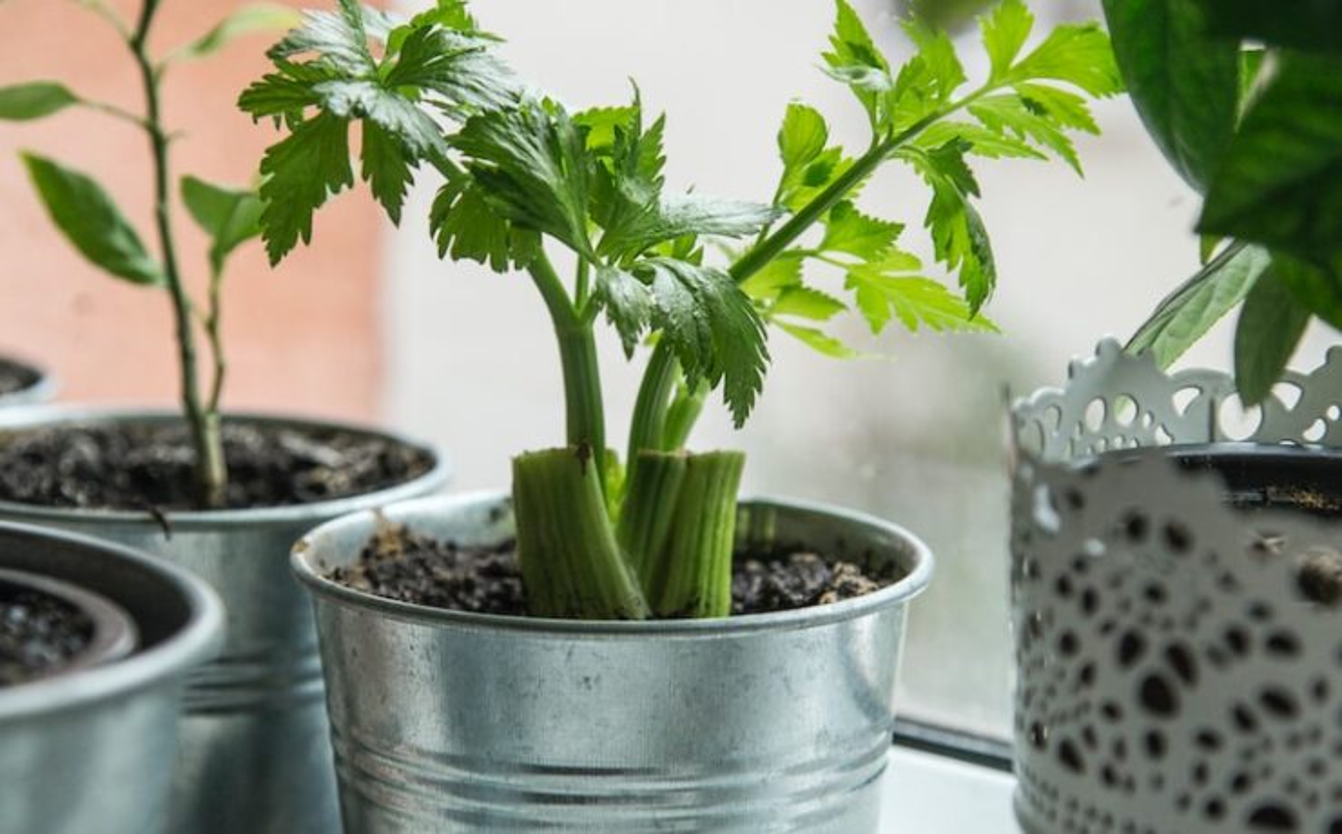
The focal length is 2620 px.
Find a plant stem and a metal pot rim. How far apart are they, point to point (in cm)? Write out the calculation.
Plant stem: at (575, 365), depth ≈ 53.6 cm
Metal pot rim: at (612, 628), depth ≈ 49.8 cm
Offset in the image plane ≈ 5.1 cm
Depth offset = 53.6 - 49.8 = 3.8 cm
Straight-line distance = √(offset in the image plane² + depth offset²) = √(5.1² + 3.8²) = 6.4 cm
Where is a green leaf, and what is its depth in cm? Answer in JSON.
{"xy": [709, 329], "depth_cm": 50.5}
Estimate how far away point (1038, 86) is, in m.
0.532
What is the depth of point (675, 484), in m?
0.539
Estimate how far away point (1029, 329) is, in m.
0.675
